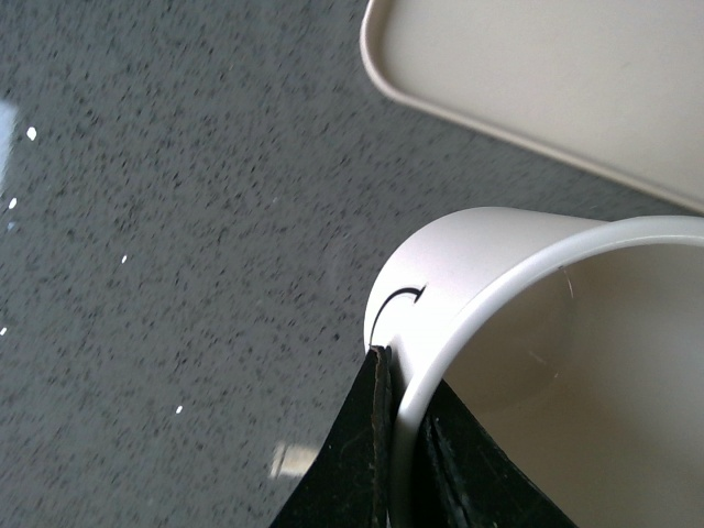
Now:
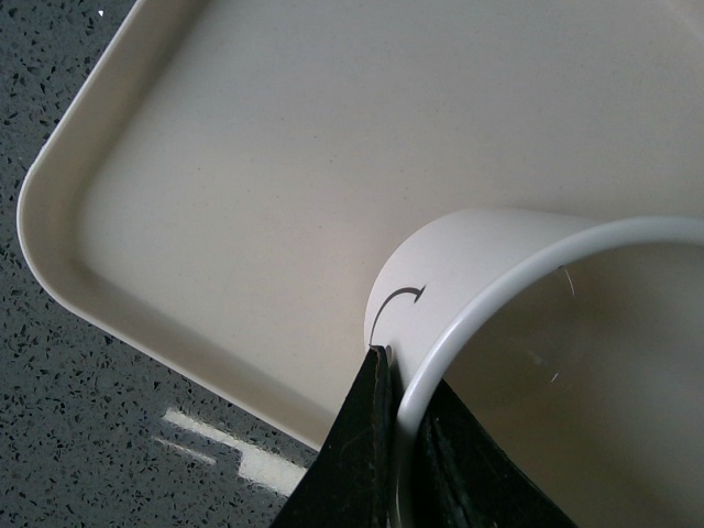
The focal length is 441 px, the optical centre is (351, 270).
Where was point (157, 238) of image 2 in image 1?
[431, 48]
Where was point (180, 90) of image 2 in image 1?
out of view
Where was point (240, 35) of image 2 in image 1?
out of view
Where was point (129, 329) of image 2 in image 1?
[434, 105]
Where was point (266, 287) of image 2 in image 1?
[504, 63]
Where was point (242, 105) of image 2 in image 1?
out of view
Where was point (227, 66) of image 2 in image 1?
out of view
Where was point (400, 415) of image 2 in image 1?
on the gripper
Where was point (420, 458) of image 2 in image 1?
on the gripper
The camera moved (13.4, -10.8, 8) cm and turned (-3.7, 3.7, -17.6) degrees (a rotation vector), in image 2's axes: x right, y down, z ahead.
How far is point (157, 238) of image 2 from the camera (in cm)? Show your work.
In image 1: (431, 48)
Lens distortion: small
With the camera's turn undone = (431, 48) rotated by (3.7, -3.7, 17.6) degrees = (473, 47)
Shift in x = 473 − 157 = 316 px
Pixels from centre = 473 − 351 = 122 px
Depth = (focal length × move right − pixels from centre × move ahead) ÷ shift = (441 × 13.4 − 122 × 8) ÷ 316 = (5909.4 − 976) ÷ 316 = 4933.4 ÷ 316 = 15.6 cm
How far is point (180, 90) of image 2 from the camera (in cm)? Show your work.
In image 1: out of view, so can't triangulate
Depth by eye ≈ 14.8 cm
